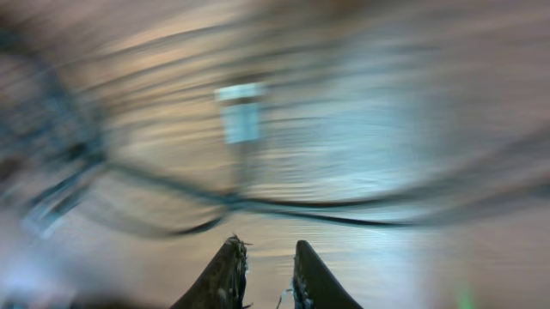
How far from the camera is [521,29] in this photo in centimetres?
7.5

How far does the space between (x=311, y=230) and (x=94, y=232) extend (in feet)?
0.75

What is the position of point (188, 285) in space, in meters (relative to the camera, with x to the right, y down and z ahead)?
(-0.102, 0.161, 0.338)

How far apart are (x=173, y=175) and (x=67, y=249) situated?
11.55 inches

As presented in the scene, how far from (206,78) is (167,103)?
0.03 m

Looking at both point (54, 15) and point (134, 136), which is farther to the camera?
point (134, 136)

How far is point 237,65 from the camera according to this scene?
104mm

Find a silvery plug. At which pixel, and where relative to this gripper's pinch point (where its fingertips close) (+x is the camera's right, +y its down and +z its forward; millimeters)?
(241, 109), offset (-13, -54, 24)

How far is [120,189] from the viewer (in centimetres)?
19.9

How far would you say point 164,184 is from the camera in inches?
7.06

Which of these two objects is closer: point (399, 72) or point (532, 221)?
point (399, 72)

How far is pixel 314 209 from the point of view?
0.16 metres

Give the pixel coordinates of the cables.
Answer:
(296, 203)

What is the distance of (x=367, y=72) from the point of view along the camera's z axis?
0.310ft

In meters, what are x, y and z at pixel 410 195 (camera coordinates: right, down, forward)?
(0.066, 0.020, 0.133)

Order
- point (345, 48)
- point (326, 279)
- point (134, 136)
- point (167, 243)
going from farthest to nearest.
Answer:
1. point (167, 243)
2. point (134, 136)
3. point (345, 48)
4. point (326, 279)

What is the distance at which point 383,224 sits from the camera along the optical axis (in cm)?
15.5

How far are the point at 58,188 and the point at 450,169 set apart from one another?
0.27 m

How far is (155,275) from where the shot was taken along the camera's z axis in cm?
34.3
